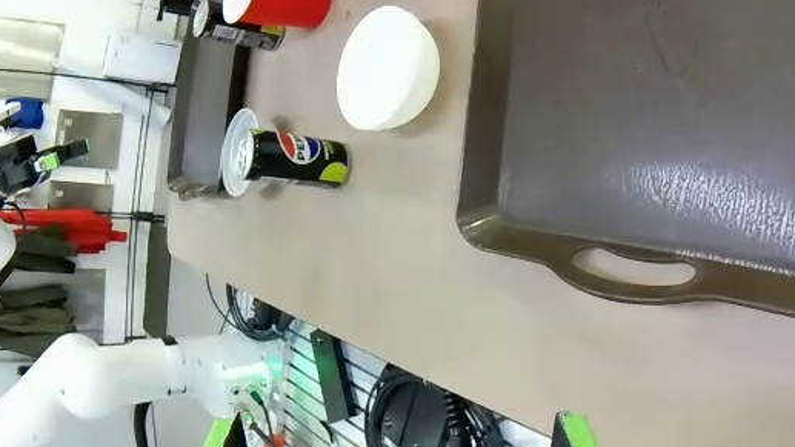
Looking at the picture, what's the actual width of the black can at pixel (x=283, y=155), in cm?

4.4

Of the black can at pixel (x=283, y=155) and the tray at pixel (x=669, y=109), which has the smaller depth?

tray

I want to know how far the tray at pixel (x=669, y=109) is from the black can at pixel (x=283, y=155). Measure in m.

0.350

